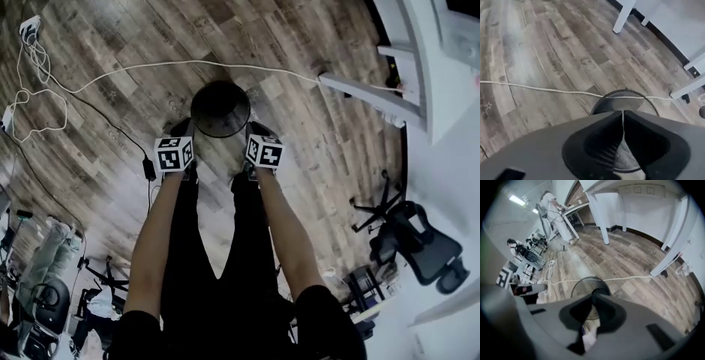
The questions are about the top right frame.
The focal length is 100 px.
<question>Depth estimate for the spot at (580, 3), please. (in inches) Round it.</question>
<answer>It's roughly 35 in from the lens.</answer>
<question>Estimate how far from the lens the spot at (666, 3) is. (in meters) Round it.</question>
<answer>It's 0.63 m away.</answer>
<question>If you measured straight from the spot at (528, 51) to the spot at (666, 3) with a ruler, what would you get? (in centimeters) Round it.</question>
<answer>Best guess: 132 cm.</answer>
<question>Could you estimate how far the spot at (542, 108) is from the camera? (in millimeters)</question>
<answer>The spot at (542, 108) sits about 509 mm away.</answer>
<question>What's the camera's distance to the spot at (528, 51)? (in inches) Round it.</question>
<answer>Roughly 23 in from the viewpoint.</answer>
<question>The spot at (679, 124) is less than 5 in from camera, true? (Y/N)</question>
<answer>Y</answer>
